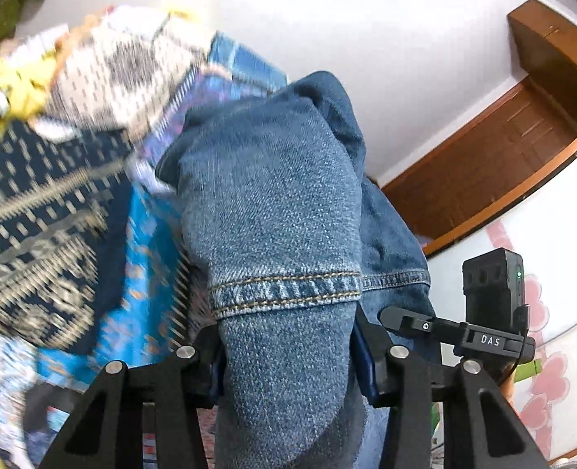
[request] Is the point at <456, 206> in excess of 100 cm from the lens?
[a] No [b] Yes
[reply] b
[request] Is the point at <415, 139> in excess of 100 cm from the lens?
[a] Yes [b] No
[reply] a
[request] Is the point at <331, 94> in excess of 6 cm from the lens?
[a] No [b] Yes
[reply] b
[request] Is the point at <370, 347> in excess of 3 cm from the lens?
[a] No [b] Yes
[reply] b
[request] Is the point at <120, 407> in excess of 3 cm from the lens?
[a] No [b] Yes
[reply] b
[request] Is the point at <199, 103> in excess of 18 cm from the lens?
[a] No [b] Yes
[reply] b
